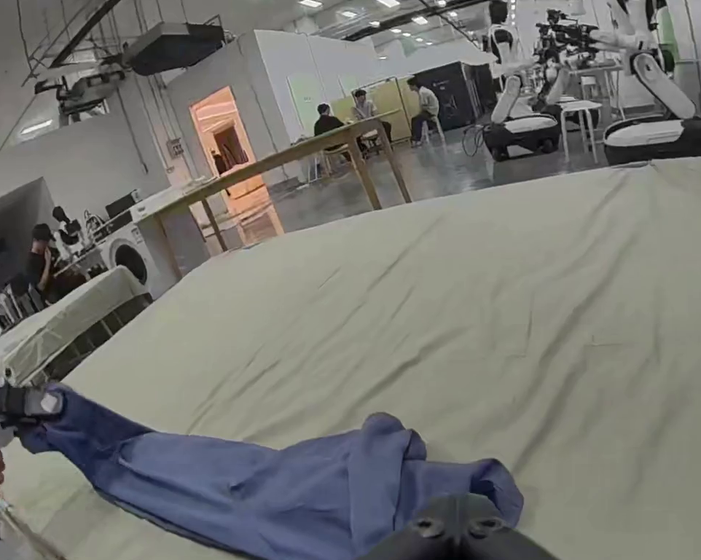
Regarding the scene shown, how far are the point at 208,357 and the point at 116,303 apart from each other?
1.738m

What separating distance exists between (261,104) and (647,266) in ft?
25.215

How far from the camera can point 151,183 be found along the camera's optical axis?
759.7 centimetres

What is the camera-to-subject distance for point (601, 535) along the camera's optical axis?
19.3cm

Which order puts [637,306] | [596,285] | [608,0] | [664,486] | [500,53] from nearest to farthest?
[664,486] → [637,306] → [596,285] → [608,0] → [500,53]

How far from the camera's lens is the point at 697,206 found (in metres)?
0.542

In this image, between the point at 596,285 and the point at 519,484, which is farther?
the point at 596,285

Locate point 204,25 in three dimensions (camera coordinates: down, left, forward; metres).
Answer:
(-4.503, 2.853, 6.410)

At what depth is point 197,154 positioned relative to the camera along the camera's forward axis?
788.3 centimetres

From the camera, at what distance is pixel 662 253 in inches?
17.98

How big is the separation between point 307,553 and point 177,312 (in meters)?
0.987

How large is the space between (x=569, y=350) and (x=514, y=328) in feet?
0.271

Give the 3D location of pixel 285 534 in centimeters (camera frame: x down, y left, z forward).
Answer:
(19.6, 6.2, 28.6)

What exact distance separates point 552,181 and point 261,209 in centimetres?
648.0

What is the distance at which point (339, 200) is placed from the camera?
5146 mm

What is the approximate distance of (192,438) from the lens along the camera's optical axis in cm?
44.7

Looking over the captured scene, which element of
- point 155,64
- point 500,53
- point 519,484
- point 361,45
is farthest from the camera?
point 361,45

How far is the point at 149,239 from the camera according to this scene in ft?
9.005

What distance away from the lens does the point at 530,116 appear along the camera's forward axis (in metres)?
3.520

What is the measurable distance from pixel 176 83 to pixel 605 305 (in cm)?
898.2

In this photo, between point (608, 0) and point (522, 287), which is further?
point (608, 0)

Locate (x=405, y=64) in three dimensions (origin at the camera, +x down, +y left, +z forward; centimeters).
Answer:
(-446.5, -90.7, 784.7)

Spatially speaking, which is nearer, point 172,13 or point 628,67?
point 628,67
